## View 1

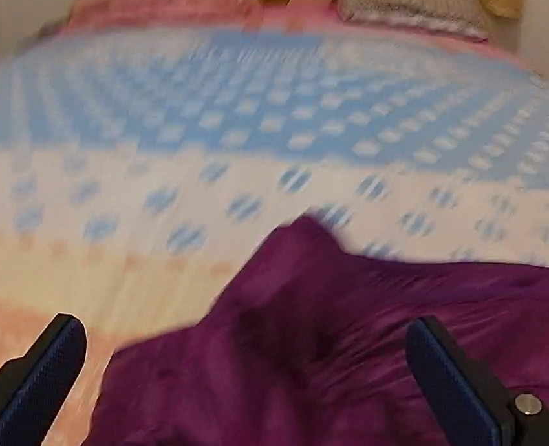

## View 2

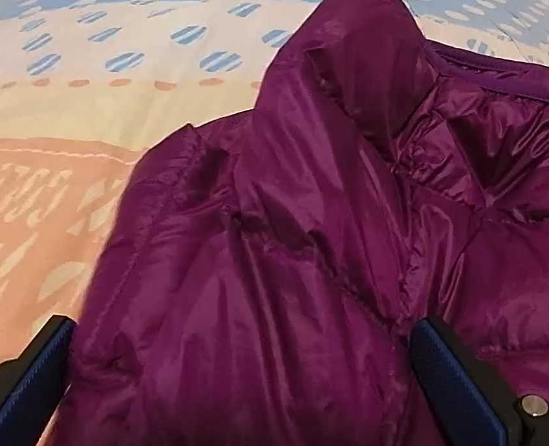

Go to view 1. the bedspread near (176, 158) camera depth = 15.1 inches
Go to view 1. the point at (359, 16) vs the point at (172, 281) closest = the point at (172, 281)
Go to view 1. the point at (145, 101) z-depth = 20.6 inches
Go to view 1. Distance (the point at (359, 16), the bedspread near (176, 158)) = 41.2 inches
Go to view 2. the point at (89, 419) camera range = 3.2 inches
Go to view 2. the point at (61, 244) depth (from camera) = 5.8 inches
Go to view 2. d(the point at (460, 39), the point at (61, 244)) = 13.8 inches
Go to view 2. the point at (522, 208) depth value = 5.3 inches
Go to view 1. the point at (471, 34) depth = 44.8 inches
